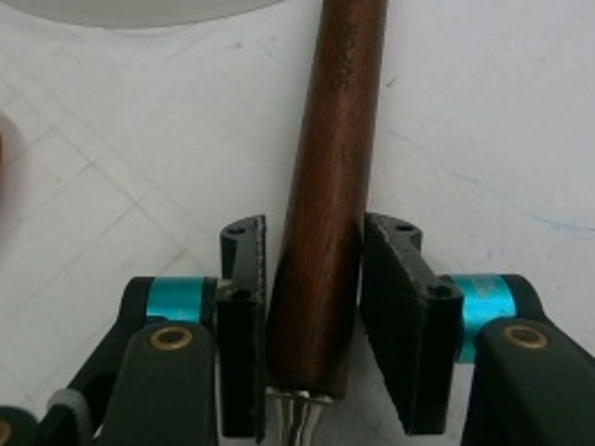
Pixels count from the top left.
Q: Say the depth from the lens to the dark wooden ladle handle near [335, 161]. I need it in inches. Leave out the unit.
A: 3.7
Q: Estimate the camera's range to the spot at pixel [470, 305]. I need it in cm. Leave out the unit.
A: 7.4
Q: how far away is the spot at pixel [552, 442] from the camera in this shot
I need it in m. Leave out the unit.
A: 0.050
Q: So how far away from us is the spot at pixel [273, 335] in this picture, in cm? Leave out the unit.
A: 8.3
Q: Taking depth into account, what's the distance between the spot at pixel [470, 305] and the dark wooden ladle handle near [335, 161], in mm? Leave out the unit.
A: 36
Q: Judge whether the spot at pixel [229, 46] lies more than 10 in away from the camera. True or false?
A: false
